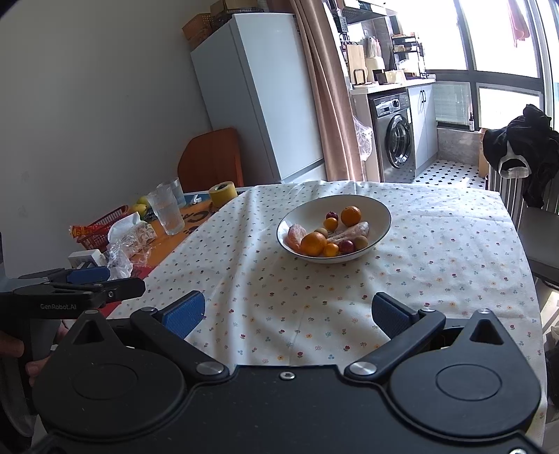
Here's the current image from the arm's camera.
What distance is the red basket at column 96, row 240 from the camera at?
approximately 27.0 inches

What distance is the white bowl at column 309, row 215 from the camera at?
approximately 20.9 inches

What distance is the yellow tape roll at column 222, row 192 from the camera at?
approximately 29.0 inches

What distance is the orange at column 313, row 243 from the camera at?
approximately 16.6 inches

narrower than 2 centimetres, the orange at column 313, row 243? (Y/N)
N

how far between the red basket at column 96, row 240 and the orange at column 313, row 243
approximately 28.2 inches

